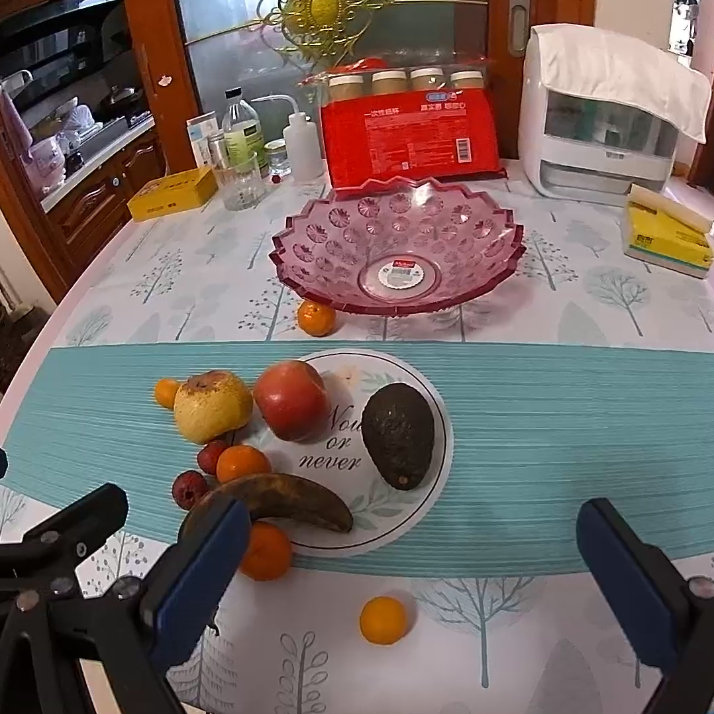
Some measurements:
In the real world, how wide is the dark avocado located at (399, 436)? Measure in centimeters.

5.6 centimeters.

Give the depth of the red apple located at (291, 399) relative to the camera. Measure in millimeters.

307 millimeters.

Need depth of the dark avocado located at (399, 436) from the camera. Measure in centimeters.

29.5 centimeters.

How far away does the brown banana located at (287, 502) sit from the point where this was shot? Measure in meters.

0.273 meters.

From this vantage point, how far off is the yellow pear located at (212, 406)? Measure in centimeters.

30.2 centimeters.

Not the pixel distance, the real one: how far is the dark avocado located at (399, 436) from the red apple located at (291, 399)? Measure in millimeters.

90 millimeters.

